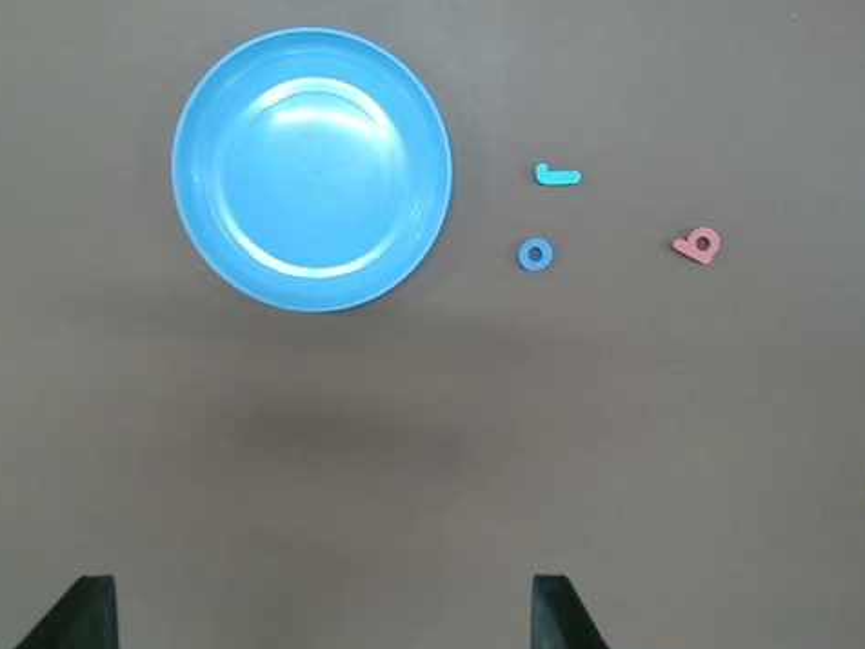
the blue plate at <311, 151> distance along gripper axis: 36.2 cm
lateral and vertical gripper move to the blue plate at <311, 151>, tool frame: left by 3.3 cm, up by 15.6 cm
